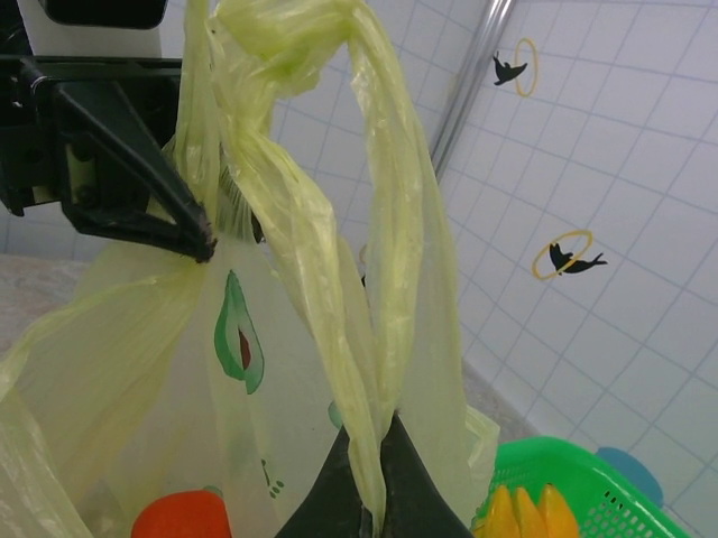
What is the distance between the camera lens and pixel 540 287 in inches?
27.48

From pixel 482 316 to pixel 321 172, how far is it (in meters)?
0.393

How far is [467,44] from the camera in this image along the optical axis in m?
0.814

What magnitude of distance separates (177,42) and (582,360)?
28.73 inches

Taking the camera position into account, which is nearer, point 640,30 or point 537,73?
point 640,30

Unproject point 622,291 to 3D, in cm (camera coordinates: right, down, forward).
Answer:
(35.4, 3.1, 59.6)

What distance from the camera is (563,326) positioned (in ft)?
2.166

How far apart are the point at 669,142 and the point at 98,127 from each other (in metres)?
0.651

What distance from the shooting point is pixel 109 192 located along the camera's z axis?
0.186m

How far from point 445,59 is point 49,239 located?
72.7 cm

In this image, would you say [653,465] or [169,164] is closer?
[169,164]

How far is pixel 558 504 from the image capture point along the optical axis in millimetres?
360

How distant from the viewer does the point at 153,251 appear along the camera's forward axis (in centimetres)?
18.9

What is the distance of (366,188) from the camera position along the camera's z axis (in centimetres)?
87.0

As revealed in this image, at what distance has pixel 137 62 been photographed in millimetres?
196

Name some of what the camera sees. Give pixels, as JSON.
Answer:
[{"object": "orange-red fruit", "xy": [185, 518]}]

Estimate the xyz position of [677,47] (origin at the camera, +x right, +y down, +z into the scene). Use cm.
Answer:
(41.1, -29.1, 56.8)

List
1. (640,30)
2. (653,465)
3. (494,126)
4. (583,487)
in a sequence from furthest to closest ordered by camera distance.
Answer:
(494,126) > (640,30) > (653,465) > (583,487)
